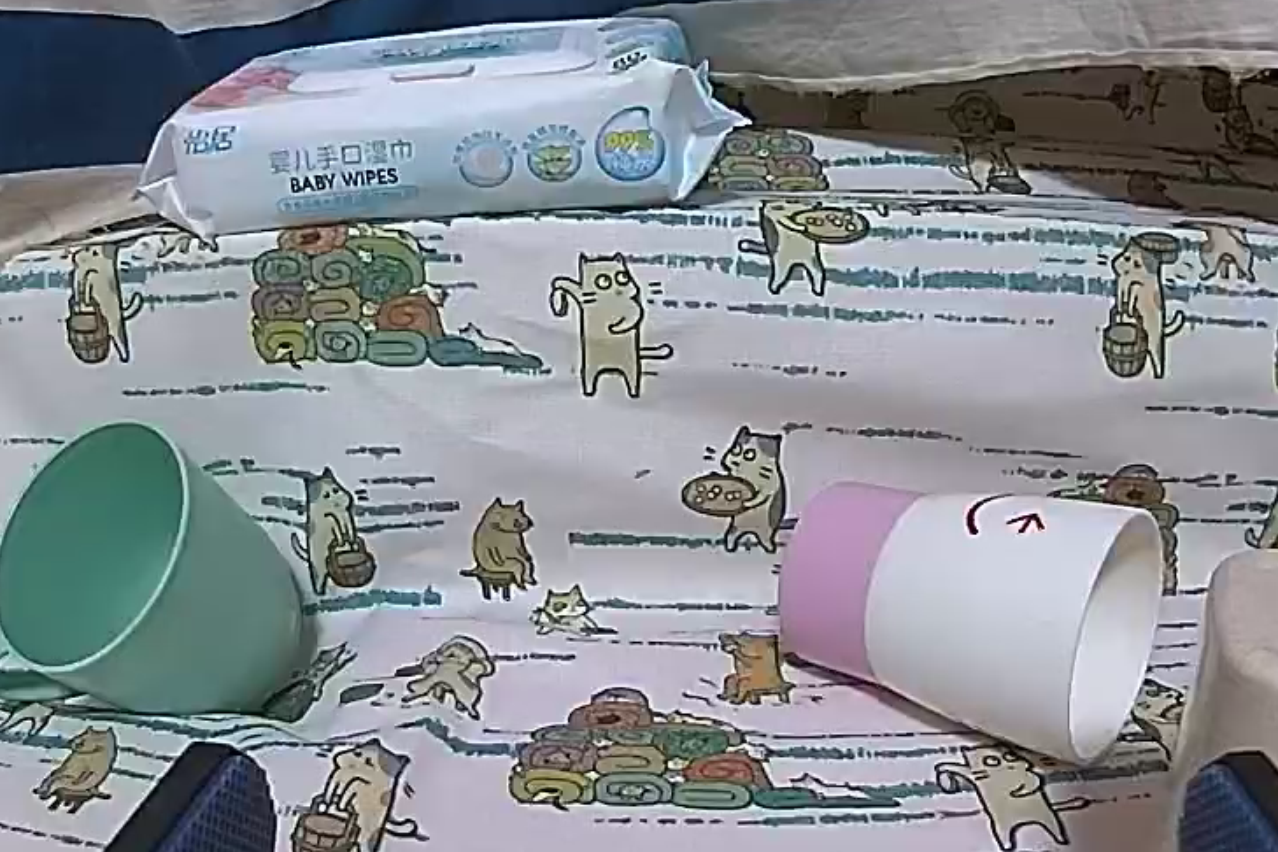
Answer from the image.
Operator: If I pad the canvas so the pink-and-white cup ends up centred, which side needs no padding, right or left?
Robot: left
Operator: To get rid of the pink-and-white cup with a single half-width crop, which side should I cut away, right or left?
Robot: right
